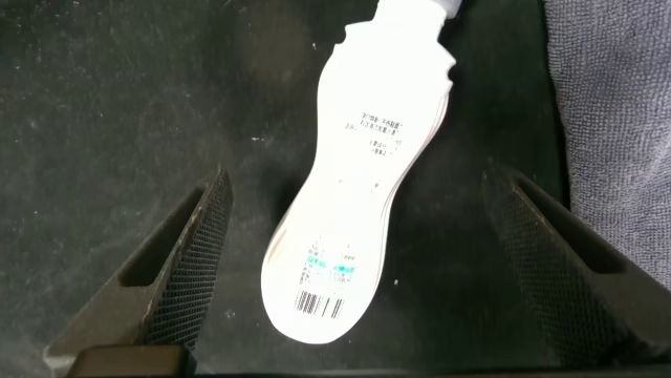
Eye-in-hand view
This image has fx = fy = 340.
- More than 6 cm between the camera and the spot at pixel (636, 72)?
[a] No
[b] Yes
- [b] Yes
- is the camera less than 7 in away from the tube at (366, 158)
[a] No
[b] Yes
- [b] Yes
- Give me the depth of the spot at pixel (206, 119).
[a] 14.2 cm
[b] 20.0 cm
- [a] 14.2 cm
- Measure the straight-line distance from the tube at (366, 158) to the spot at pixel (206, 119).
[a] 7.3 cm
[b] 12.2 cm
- [a] 7.3 cm
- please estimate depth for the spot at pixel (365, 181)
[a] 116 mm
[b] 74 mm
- [a] 116 mm
